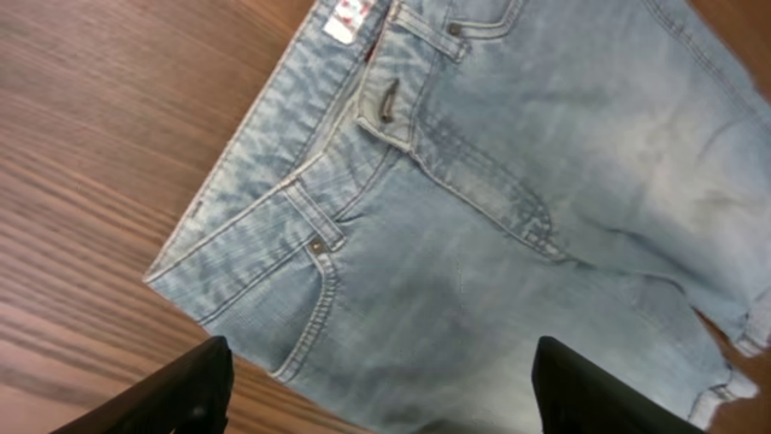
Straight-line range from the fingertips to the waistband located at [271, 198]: 17 centimeters.
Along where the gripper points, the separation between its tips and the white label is 20 centimeters.
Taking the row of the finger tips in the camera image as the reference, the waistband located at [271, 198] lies above it.
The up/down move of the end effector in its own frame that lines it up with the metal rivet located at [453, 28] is 7 centimeters up.
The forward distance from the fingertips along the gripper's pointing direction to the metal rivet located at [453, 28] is 22 centimeters.
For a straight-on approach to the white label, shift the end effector 2 centimeters left and 7 centimeters up.
